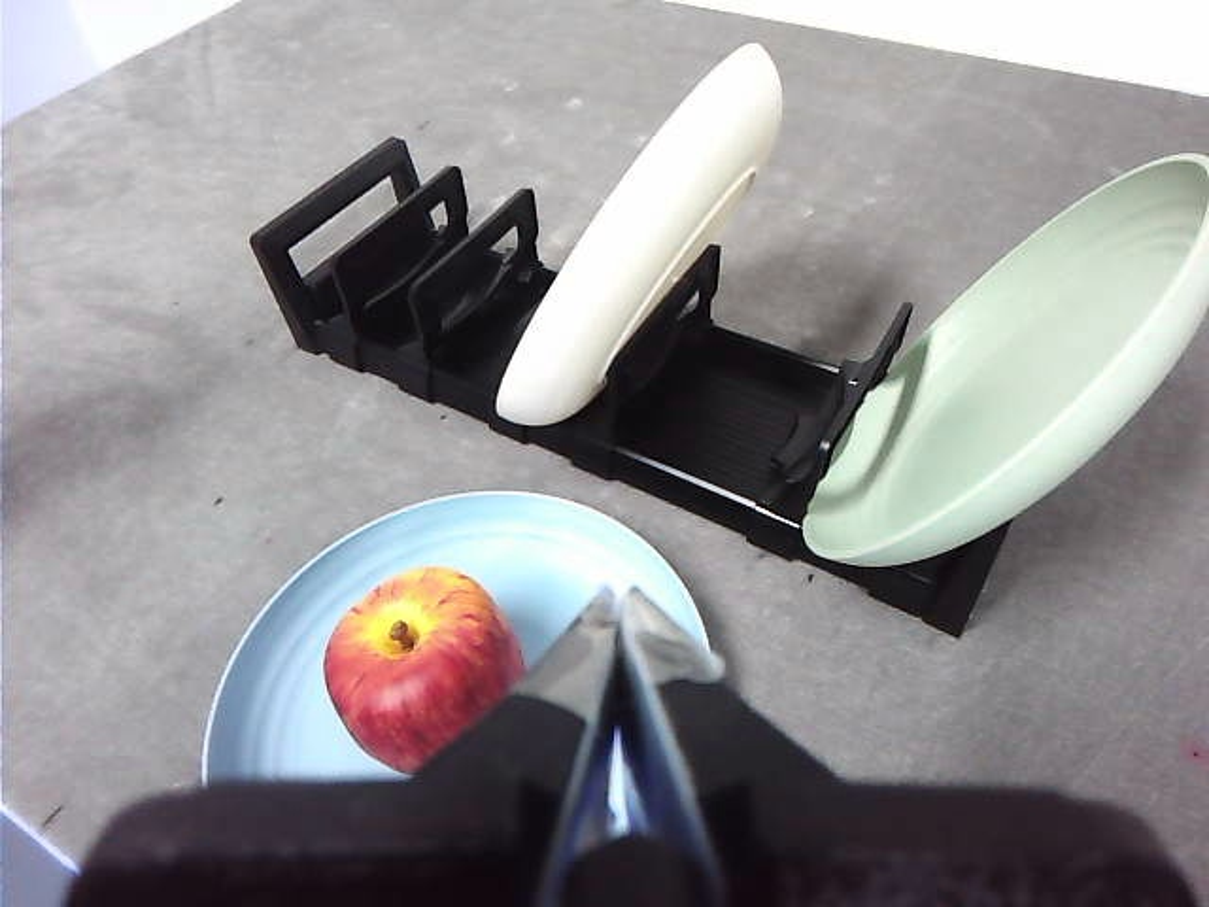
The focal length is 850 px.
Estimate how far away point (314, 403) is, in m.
0.48
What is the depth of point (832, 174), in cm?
60.2
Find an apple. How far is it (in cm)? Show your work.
Position in the image: (422, 656)
Edge pixels: (345, 721), (489, 600)
Size in the image = sqrt((489 - 345)^2 + (721 - 600)^2) = 188 px
Physical size ≈ 6.3 cm
Distance = focal length * physical size / size in the image = 850 * 6.3 / 188 = 28.5 cm
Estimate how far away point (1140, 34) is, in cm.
63.1
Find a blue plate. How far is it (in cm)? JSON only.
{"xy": [543, 552], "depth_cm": 39.8}
